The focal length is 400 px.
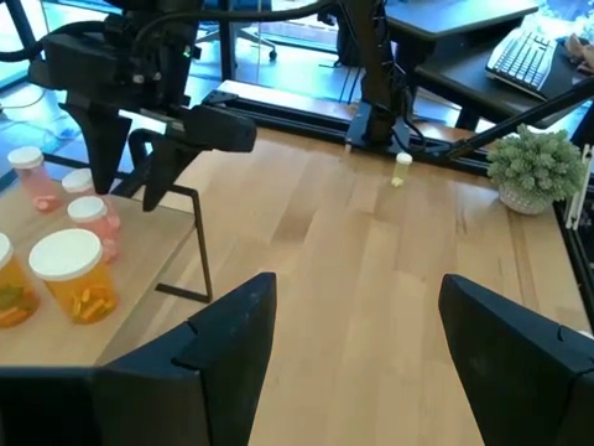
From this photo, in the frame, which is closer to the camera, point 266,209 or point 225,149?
point 225,149

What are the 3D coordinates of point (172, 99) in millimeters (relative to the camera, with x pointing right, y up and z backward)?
(-102, 101, -338)

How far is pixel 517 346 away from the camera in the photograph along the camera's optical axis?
0.07 m

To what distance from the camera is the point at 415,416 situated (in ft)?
1.40

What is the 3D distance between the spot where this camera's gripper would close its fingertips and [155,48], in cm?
28.1

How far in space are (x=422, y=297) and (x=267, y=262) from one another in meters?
0.23

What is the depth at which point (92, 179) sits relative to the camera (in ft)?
1.24

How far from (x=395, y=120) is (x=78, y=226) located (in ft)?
1.99

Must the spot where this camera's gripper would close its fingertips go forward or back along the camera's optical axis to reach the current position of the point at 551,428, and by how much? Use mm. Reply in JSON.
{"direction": "back", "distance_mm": 48}

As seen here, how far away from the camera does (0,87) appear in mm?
2566

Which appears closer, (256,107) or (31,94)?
(256,107)

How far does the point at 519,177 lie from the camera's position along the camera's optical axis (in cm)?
65.5

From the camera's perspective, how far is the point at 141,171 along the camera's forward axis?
0.41m

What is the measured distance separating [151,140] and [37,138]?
2.33 metres

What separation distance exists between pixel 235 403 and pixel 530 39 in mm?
1375

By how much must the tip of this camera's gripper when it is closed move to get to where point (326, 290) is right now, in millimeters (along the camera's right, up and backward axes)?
(24, -73, -446)

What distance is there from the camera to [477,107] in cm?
96.2

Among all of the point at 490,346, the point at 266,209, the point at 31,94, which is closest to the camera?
the point at 490,346

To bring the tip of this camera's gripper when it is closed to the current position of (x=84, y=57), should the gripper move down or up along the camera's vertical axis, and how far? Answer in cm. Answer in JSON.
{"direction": "up", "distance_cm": 14.1}

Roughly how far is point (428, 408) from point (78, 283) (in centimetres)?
37.1

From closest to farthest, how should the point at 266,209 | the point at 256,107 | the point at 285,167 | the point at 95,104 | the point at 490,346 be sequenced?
1. the point at 490,346
2. the point at 95,104
3. the point at 266,209
4. the point at 285,167
5. the point at 256,107

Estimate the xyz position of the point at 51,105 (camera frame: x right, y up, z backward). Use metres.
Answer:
(-1.506, 0.719, -2.552)

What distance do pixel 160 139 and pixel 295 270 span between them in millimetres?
293

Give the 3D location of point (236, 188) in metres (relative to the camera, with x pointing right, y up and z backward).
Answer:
(-0.104, 0.060, -0.714)

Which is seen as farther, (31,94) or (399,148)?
(31,94)

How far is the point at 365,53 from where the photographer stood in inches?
24.89

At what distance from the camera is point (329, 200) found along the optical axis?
0.71m
